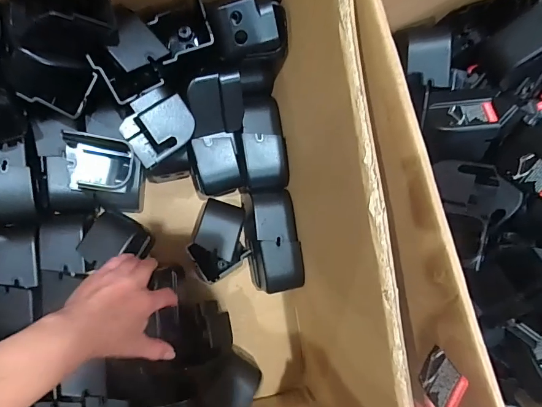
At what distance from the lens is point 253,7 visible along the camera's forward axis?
0.379 meters

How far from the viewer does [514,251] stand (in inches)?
17.39

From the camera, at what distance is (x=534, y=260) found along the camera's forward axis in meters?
0.442

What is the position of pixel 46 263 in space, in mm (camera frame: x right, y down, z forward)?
(-266, 71, 419)

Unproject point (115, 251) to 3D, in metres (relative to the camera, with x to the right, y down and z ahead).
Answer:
(-0.182, 0.056, 0.418)

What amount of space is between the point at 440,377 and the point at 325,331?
0.566 feet

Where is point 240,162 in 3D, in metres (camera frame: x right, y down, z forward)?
(-0.040, -0.052, 0.473)

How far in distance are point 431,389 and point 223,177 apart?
309 millimetres

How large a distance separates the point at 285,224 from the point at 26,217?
31.8cm

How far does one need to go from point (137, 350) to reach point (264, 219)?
0.706ft

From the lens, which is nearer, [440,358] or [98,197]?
[440,358]

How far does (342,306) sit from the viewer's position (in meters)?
0.384

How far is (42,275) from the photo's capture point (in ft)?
1.367

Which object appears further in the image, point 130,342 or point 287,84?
point 287,84

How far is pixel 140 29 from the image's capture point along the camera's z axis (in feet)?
1.267

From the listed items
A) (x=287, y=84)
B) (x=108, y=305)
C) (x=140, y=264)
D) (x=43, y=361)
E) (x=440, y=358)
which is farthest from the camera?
(x=287, y=84)

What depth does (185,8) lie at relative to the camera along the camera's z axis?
1.376ft

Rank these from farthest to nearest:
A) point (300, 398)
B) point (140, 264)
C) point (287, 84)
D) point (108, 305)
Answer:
1. point (300, 398)
2. point (287, 84)
3. point (140, 264)
4. point (108, 305)

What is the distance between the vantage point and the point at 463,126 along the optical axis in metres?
0.454

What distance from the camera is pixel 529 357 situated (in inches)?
19.00

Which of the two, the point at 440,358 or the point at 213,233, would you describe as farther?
the point at 213,233

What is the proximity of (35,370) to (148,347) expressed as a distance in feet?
0.377

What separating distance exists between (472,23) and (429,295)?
41.4 cm
